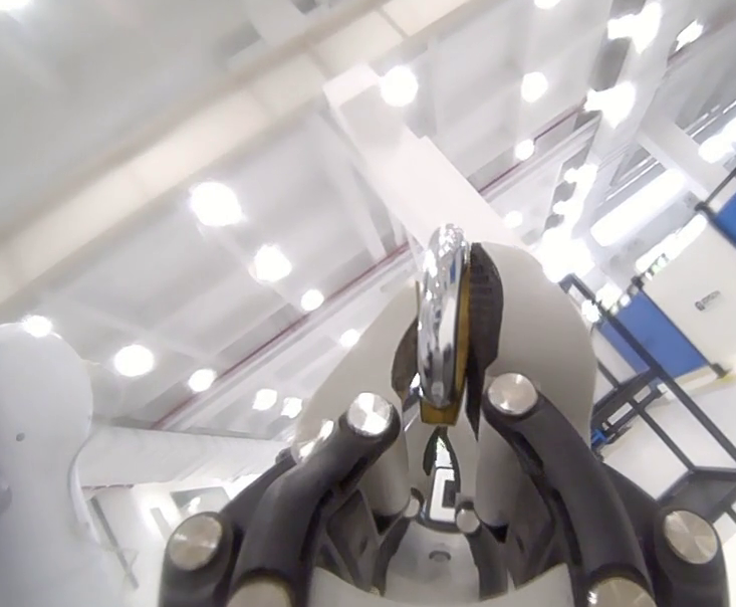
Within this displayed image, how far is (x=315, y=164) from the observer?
4.356m

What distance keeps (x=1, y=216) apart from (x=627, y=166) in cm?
615.1

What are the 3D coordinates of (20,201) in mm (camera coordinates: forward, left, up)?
(3748, 2436, 722)

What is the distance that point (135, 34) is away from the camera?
3.317 metres

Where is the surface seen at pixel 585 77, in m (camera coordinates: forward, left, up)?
(4.963, -2.392, 2.532)

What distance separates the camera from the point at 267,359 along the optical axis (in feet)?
19.418

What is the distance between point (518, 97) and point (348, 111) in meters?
2.161

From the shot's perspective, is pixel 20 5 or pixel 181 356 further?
pixel 181 356

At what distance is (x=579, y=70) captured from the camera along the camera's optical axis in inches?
190.14

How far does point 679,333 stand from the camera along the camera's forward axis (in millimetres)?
3560

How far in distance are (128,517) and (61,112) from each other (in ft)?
13.091

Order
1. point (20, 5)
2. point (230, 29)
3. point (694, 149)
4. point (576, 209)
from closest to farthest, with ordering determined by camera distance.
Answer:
point (20, 5) → point (230, 29) → point (694, 149) → point (576, 209)

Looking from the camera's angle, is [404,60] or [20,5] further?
[404,60]

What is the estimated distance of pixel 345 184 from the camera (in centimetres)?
469.1

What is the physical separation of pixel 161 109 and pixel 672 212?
5.403 m

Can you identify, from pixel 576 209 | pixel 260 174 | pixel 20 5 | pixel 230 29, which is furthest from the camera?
pixel 576 209

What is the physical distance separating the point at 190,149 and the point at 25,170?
3.570ft

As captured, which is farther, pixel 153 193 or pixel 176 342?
pixel 176 342

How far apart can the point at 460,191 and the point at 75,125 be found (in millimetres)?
2705

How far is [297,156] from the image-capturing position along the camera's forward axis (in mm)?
4200

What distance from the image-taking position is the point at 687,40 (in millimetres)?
4740

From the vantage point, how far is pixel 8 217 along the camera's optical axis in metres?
3.815

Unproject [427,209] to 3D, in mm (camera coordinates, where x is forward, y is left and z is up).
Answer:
(3688, -444, 724)
